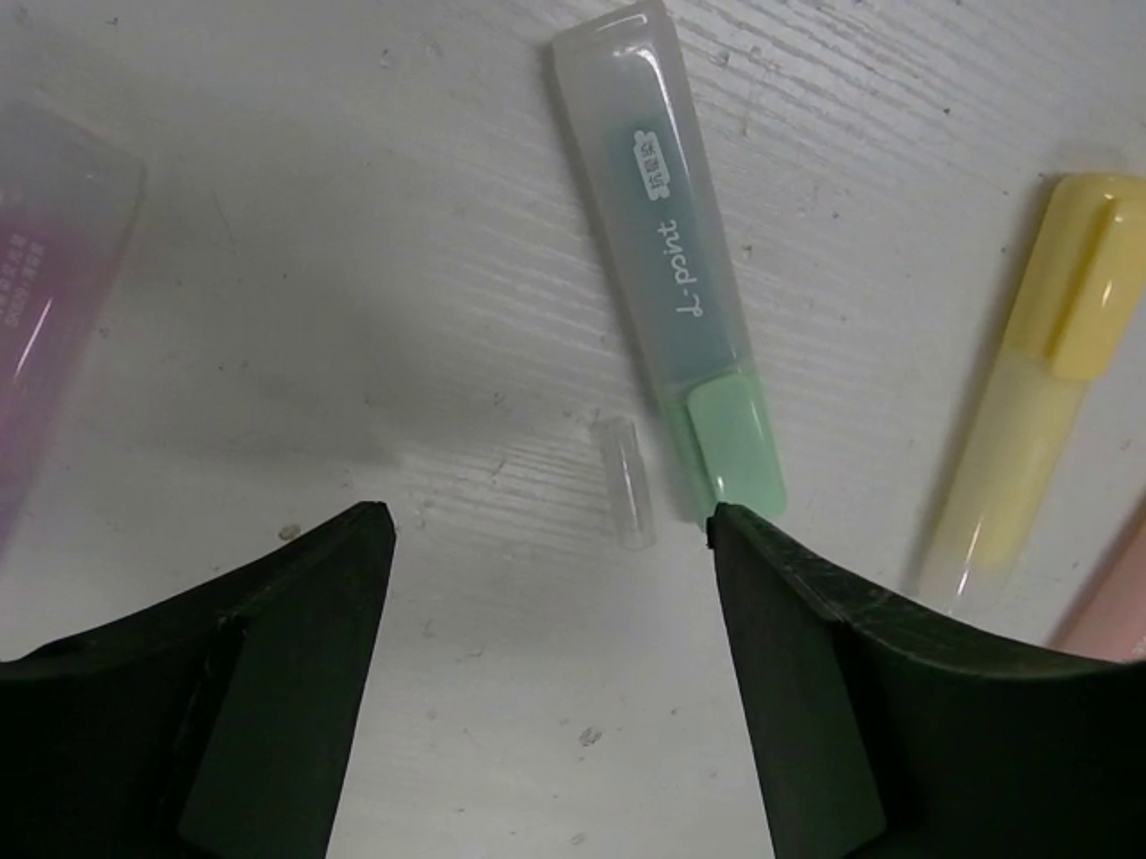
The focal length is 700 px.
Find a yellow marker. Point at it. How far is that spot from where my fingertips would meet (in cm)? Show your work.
Where the fingertips would meet: at (550, 516), depth ≈ 14.9 cm
Yellow marker: at (1039, 412), depth ≈ 17.0 cm
Forward = object depth − fingertip depth = 17.0 − 14.9 = 2.1 cm
Right of the fingertips ≈ 11.9 cm
Down from the fingertips ≈ -2.3 cm
Distance = √(forward² + right² + down²) = √(2.1² + 11.9² + (-2.3)²) = 12.3 cm
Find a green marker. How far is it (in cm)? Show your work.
Position in the image: (670, 305)
Edges: (616, 283), (727, 254)
Apparent size = √((727 − 616)² + (283 − 254)²) = 115 px
True size ≈ 2.4 cm
Distance = focal length × true size ÷ apparent size = 700 × 2.4 ÷ 115 = 14.6 cm
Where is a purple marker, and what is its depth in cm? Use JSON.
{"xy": [45, 269], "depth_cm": 12.9}
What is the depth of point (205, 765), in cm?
7.7
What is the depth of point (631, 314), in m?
0.155
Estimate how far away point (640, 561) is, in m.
0.185
